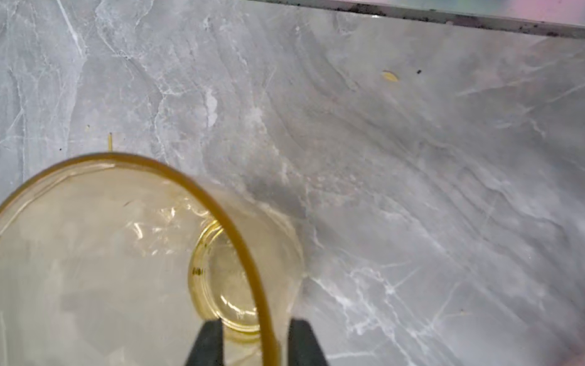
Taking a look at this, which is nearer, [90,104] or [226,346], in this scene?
[226,346]

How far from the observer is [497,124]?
0.742ft

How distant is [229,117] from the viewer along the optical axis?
10.32 inches

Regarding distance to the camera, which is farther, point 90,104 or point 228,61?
point 90,104

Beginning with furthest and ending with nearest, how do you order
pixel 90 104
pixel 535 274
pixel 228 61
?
1. pixel 90 104
2. pixel 228 61
3. pixel 535 274

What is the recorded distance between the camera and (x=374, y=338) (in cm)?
22.2

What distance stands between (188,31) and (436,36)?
0.162 m

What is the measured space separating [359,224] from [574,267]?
9.2 centimetres

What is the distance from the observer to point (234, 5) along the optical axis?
0.278m

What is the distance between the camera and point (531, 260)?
21.3 centimetres

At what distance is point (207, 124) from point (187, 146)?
0.018 meters

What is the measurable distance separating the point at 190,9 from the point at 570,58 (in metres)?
0.230

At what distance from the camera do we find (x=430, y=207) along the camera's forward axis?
0.743 ft

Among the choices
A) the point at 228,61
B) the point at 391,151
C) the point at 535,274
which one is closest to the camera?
the point at 535,274

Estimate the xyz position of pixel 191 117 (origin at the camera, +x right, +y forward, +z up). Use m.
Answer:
(-0.066, 0.268, 0.040)

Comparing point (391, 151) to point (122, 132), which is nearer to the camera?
point (391, 151)

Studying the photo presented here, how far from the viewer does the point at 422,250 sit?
224mm

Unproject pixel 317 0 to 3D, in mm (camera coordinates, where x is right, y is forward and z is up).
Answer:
(18, 283, 120)

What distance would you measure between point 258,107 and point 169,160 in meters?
0.065

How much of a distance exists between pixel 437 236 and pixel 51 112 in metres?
0.270

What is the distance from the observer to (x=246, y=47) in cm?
26.9

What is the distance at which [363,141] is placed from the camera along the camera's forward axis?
240 millimetres

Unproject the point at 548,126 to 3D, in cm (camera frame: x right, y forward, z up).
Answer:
(12.5, 22.1, 2.8)
